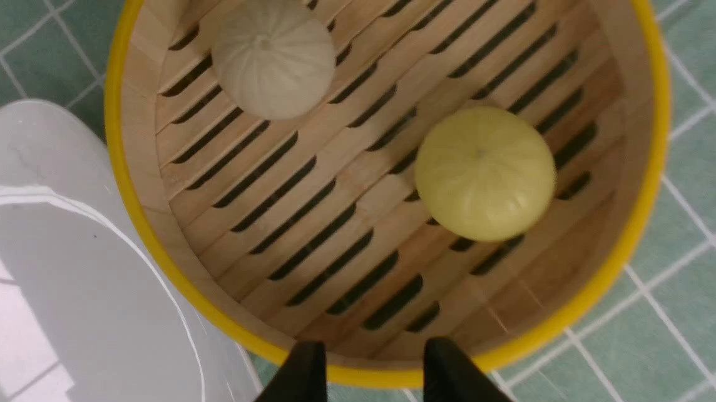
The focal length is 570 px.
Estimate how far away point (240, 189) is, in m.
0.271
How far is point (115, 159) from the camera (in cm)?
24.1
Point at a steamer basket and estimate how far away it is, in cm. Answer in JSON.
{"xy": [294, 238], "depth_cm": 26.2}
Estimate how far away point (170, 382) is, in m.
0.288
